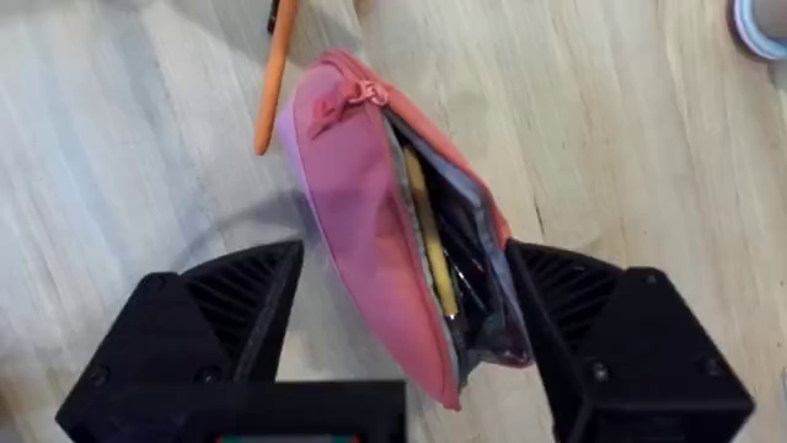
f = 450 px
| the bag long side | 22.3 centimetres |
